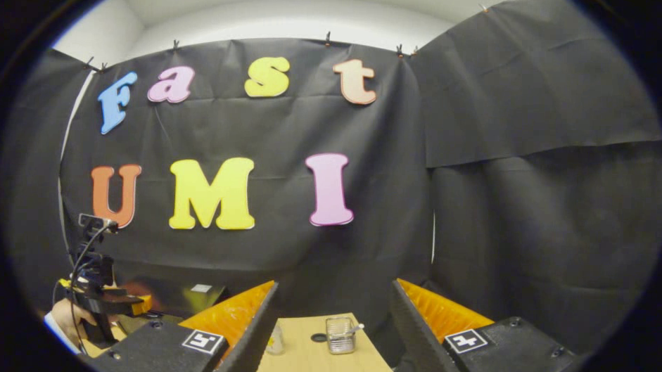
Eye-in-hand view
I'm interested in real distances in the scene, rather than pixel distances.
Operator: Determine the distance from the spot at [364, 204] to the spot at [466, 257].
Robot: 47.3 centimeters
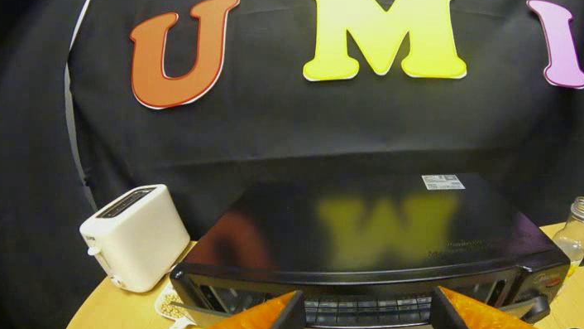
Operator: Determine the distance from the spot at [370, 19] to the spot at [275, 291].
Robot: 53.1 centimeters
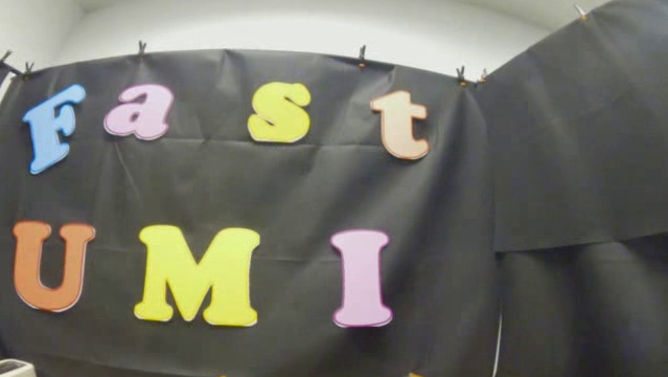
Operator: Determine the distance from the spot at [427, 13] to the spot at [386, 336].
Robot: 160.1 centimeters
